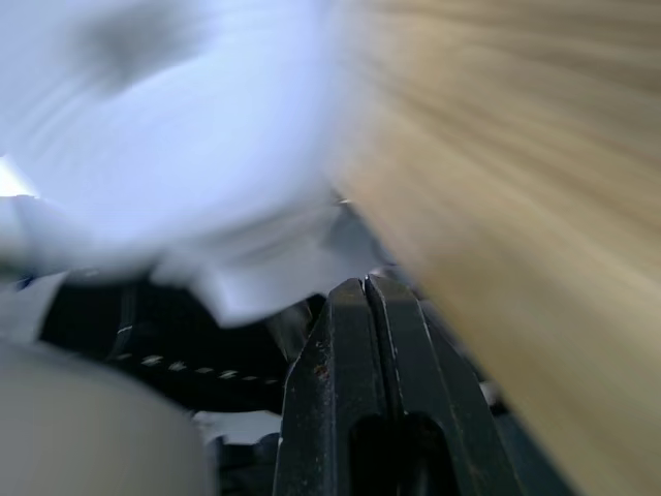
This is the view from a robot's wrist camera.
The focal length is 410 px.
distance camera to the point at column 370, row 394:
0.060 metres.
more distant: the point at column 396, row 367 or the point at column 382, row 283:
The point at column 382, row 283.
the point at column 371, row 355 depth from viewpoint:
0.066 metres.
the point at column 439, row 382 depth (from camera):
0.061 metres.
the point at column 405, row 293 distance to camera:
0.079 metres.
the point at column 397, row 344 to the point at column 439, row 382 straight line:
0.009 metres.
